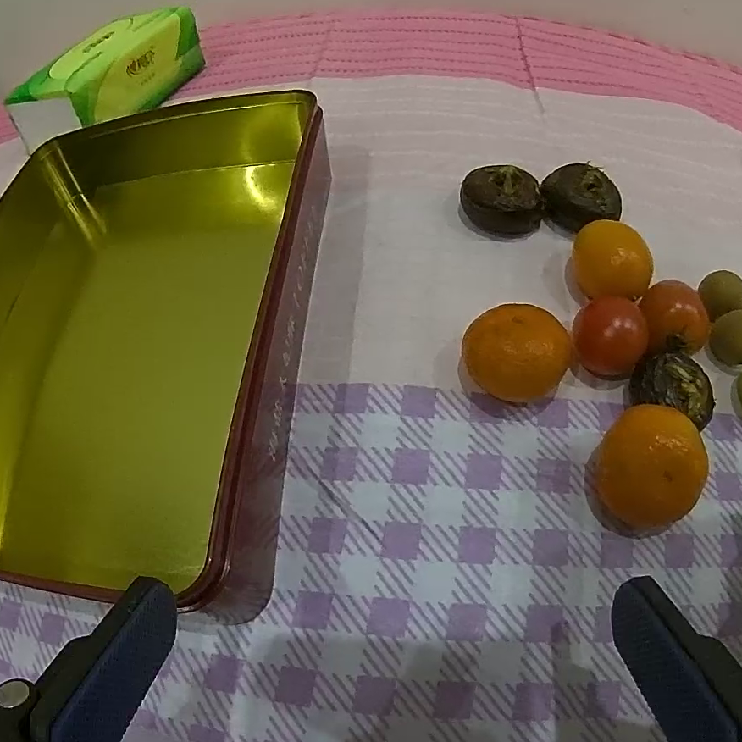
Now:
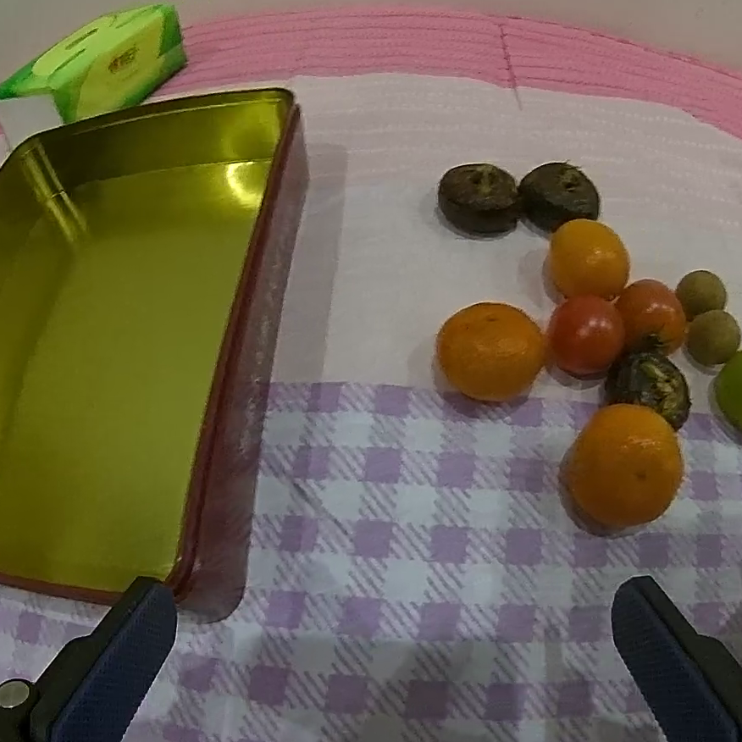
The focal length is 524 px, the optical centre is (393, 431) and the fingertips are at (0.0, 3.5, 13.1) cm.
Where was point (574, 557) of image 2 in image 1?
[601, 558]
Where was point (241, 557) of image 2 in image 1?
[269, 559]
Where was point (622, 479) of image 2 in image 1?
[649, 479]
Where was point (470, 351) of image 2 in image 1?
[497, 352]
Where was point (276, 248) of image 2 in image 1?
[301, 249]
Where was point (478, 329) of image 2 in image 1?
[504, 330]
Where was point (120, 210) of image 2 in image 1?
[140, 213]
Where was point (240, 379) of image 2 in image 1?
[268, 381]
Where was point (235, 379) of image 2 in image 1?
[263, 380]
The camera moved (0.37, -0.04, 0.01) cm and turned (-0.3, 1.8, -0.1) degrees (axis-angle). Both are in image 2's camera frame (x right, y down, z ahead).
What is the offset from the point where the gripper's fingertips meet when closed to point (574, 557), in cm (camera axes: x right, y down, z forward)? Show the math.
In image 1: (601, 558)
Lens distortion: too large to triangulate
Depth by eye ≈ 17.0 cm
Right of the camera ≈ 6.3 cm
Down from the camera ≈ 4.4 cm
From the fingertips = (right, down, depth) − fingertips = (6.3, 4.4, 17.0) − (0.0, 3.5, 13.1) = (6.3, 0.9, 3.9) cm
Between the fingers? no
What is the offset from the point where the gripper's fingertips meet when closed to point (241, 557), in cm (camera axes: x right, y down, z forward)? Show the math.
In image 1: (269, 559)
Lens distortion: too large to triangulate
Depth by eye ≈ 16.4 cm
Right of the camera ≈ -5.0 cm
Down from the camera ≈ 4.2 cm
From the fingertips = (right, down, depth) − fingertips = (-5.0, 4.2, 16.4) − (0.0, 3.5, 13.1) = (-5.0, 0.7, 3.3) cm
Between the fingers? no
